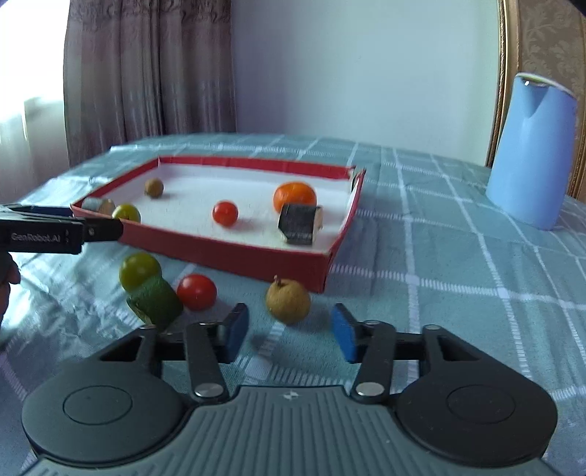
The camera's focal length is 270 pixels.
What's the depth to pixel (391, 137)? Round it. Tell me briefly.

0.99 metres.

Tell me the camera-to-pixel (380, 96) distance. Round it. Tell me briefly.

The depth is 0.93 metres.

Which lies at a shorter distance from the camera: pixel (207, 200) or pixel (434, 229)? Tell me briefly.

Pretty sure it's pixel (434, 229).

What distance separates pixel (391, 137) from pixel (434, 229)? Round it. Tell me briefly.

roughly 0.87 metres

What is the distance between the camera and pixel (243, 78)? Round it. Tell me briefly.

Roughly 1.20 metres from the viewpoint.

